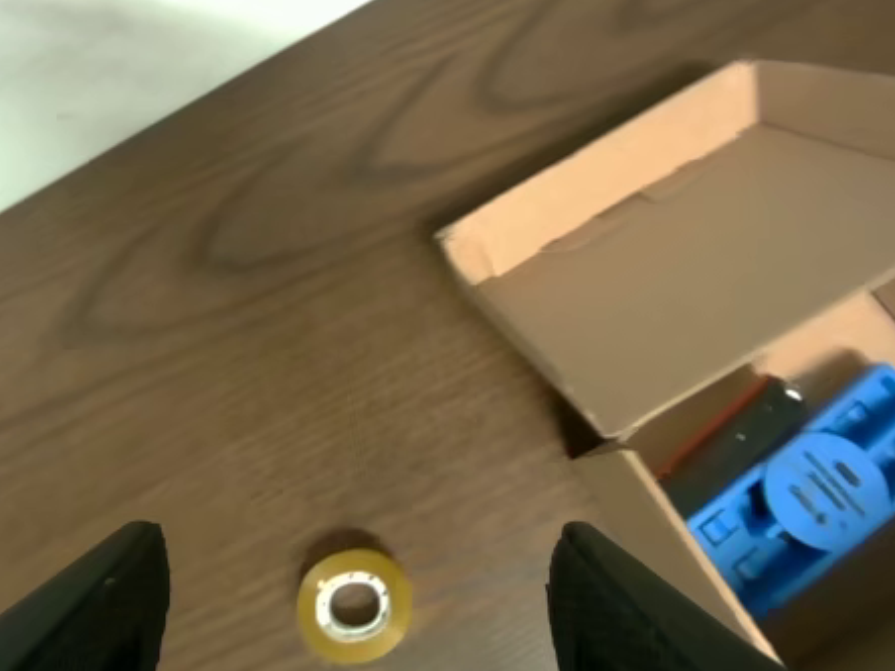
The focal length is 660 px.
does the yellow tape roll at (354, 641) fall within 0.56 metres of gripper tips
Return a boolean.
True

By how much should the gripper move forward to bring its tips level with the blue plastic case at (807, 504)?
0.166 metres

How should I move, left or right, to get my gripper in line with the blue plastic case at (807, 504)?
Right

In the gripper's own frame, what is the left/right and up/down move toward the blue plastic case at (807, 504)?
Right: 0.213 metres, then down: 0.136 metres

